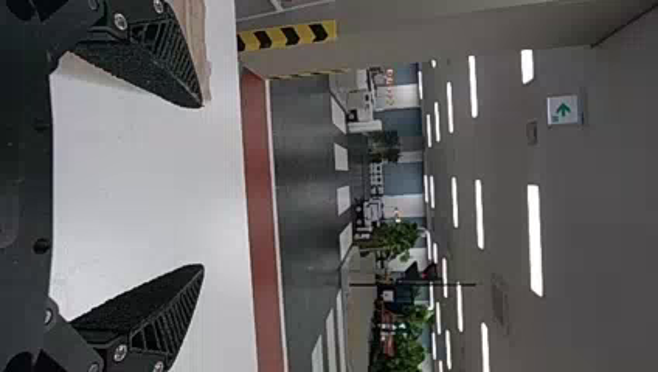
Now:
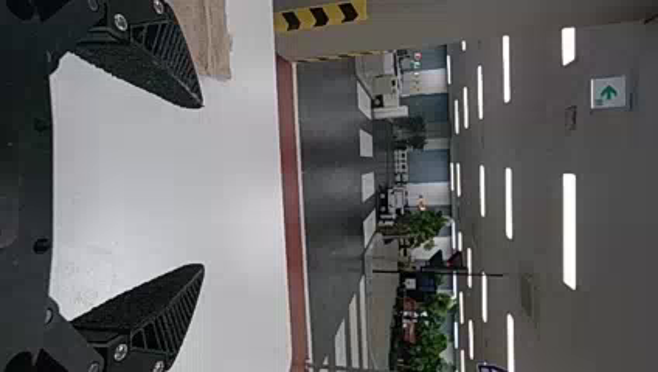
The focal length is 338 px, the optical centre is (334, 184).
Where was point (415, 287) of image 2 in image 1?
[392, 299]
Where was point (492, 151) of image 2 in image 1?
[463, 163]
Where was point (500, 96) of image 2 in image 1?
[468, 111]
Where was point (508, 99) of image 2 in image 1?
[475, 115]
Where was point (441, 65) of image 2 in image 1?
[413, 81]
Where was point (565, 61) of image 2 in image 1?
[525, 80]
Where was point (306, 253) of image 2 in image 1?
[281, 268]
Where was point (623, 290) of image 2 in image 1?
[584, 295]
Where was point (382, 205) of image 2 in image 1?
[358, 218]
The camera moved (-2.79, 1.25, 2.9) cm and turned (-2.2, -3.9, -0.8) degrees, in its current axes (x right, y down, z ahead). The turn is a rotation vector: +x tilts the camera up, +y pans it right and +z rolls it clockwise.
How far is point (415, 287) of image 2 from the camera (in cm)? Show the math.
Match in image 1: (392, 299)
Lens distortion: small
Without the rotation = (392, 299) rotated by (2.2, 3.9, 0.8) degrees = (414, 287)
Parallax in x = 414 - 415 = -1 px, too small to triangulate
Depth by eye: about 1178.9 cm
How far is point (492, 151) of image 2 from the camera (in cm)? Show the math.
Match in image 1: (463, 163)
Lens distortion: small
Without the rotation = (463, 163) rotated by (2.2, 3.9, 0.8) degrees = (491, 151)
Parallax in x = 491 - 492 = -1 px, too small to triangulate
Depth by eye: about 721.4 cm
